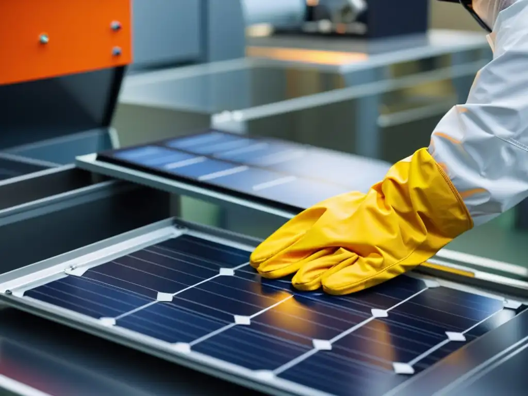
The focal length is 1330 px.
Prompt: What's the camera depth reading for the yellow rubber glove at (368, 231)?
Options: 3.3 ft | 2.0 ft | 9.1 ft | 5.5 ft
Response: 5.5 ft

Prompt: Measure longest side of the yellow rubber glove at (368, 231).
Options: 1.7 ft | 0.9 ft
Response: 0.9 ft

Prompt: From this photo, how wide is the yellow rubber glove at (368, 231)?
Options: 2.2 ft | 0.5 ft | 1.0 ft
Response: 0.5 ft

